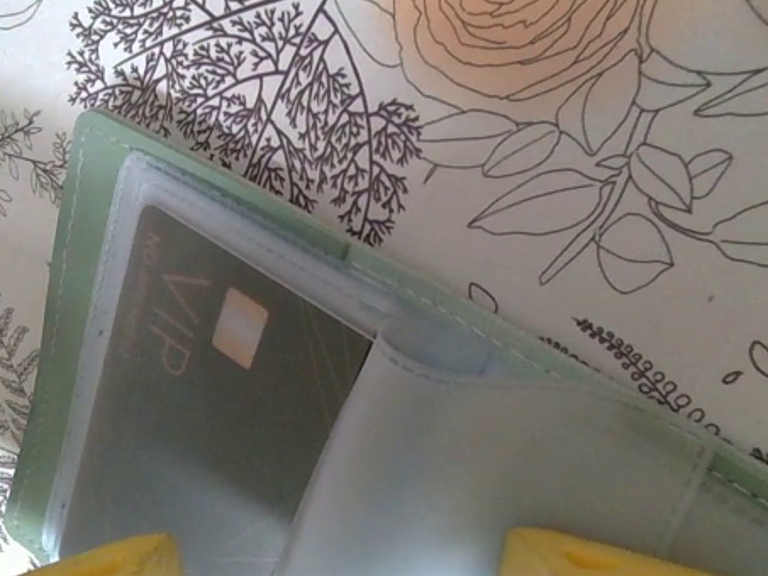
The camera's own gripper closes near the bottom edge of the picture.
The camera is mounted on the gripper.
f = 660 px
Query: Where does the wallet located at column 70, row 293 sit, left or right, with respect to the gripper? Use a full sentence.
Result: Relative to the gripper, the wallet located at column 70, row 293 is on the left.
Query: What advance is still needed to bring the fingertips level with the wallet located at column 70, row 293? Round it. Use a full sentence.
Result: Projected onto the approach axis, the distance from the fingertips to the wallet located at column 70, row 293 comes to 5 cm.
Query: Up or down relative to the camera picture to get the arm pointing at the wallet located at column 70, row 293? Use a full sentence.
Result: To face the wallet located at column 70, row 293 head-on, the arm should shift in its camera frame up.
